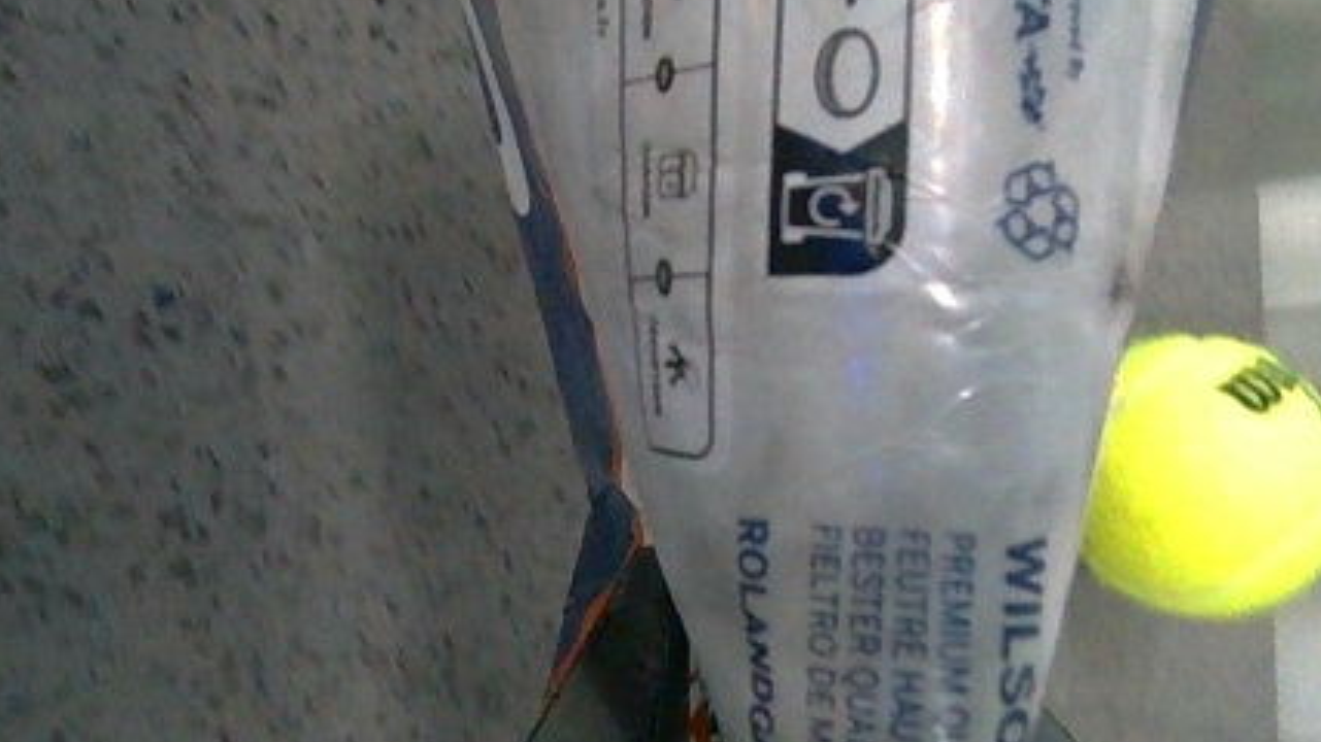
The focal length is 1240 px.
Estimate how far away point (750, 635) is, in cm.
6.6
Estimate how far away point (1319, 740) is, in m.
0.438
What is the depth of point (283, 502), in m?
0.158
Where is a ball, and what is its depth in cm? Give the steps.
Position in the image: (1223, 468)
Edge pixels: (1197, 615), (1253, 346)
Apparent size = √((1253 - 1197)² + (615 - 346)²) = 275 px
Real size ≈ 6.4 cm
Distance from the camera = focal length · real size / apparent size = 1240 · 6.4 / 275 = 28.9 cm
